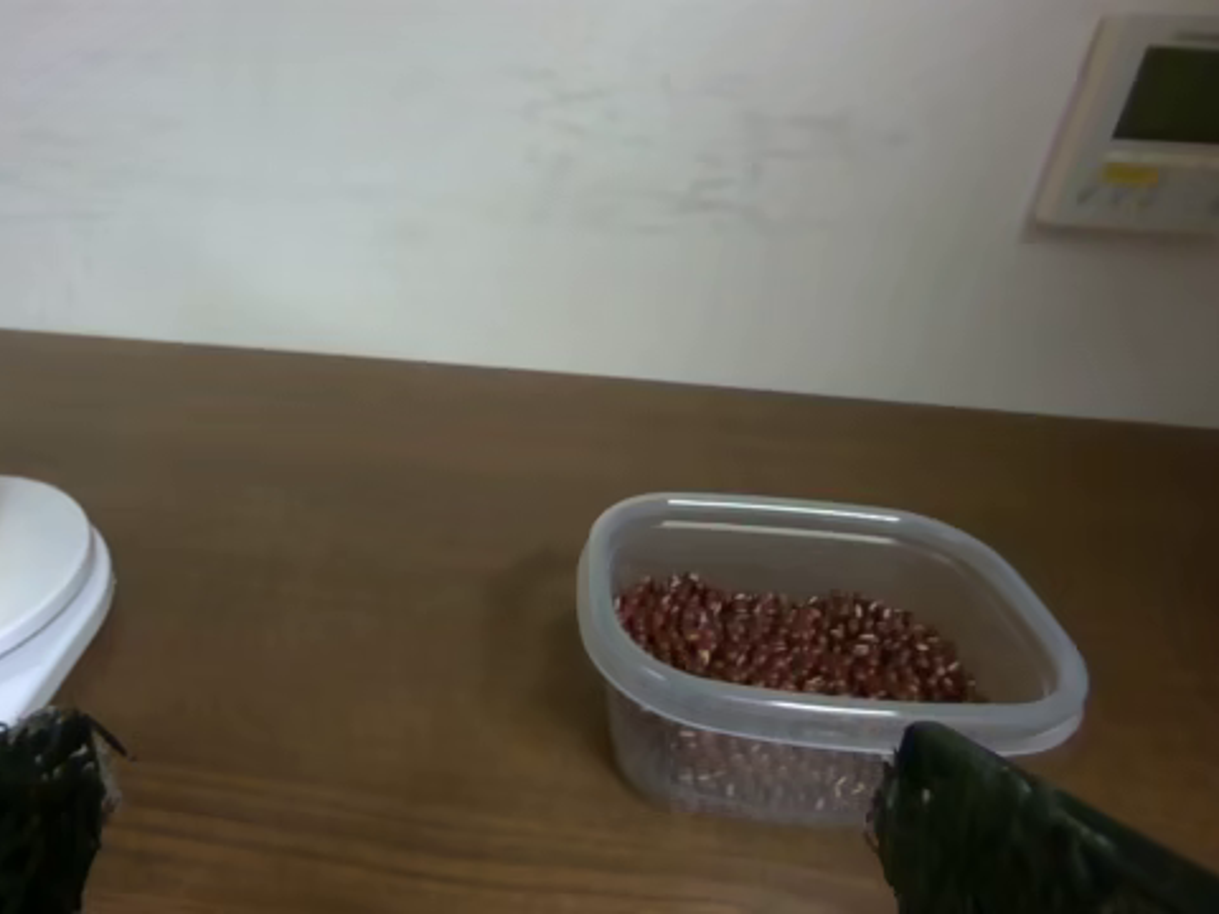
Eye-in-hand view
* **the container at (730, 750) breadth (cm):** 15.7
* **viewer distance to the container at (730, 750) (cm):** 26.3
